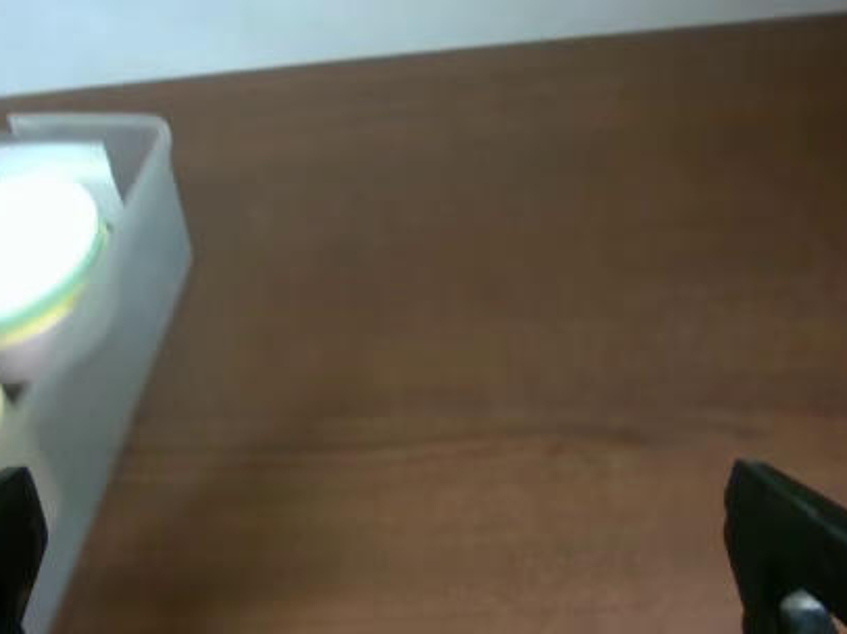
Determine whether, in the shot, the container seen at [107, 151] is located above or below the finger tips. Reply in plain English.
In the shot, the container seen at [107, 151] is above the finger tips.
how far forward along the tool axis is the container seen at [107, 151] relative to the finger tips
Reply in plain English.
The forward distance from the fingertips along the gripper's pointing direction to the container seen at [107, 151] is 32.1 centimeters.
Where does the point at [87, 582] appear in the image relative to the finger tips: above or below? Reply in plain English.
In the image, the point at [87, 582] is below the finger tips.
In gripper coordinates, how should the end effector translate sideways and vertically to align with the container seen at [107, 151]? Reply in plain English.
To center the container seen at [107, 151] on the tool axis, the gripper moves 15.8 centimeters to the left and 4.0 centimeters down.
